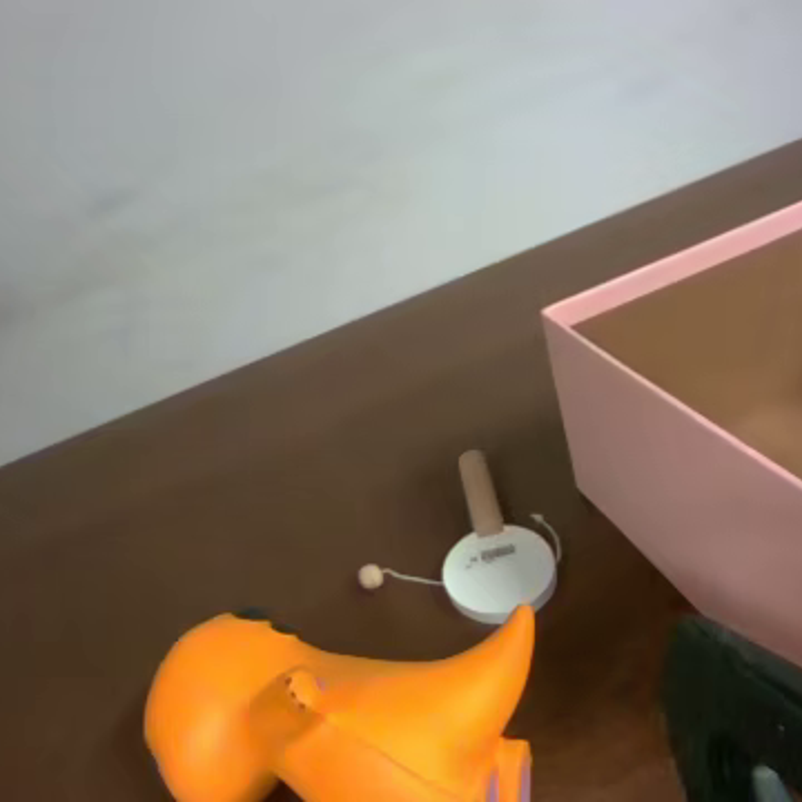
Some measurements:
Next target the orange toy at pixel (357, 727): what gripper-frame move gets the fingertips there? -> Right: 11 mm, down: 111 mm, forward: 81 mm
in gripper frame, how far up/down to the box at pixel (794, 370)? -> Down: 70 mm
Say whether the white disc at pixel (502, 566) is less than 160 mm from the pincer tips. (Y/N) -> N
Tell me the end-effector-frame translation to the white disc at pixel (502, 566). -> Right: 80 mm, down: 136 mm, forward: 187 mm
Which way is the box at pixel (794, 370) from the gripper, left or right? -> Right
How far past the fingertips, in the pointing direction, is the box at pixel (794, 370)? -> 255 mm
